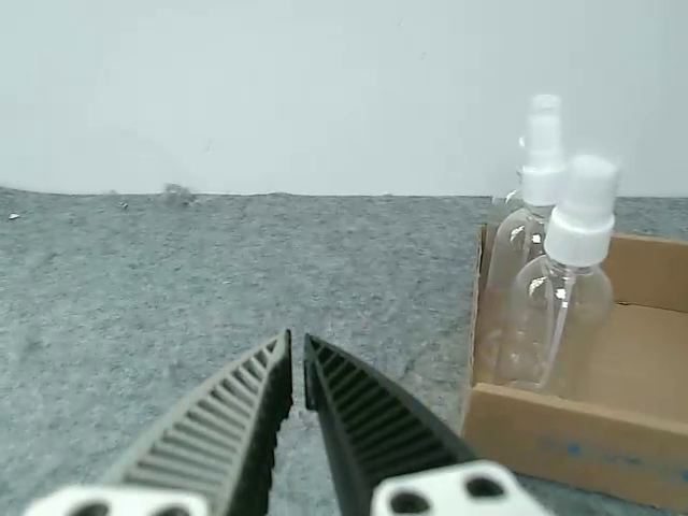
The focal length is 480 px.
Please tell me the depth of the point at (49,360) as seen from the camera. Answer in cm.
28.8
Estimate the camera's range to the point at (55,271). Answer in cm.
35.5
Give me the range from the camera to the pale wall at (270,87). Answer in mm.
399
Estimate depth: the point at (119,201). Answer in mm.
435
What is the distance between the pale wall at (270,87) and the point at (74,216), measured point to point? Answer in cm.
20.0
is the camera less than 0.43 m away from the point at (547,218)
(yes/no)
Yes.
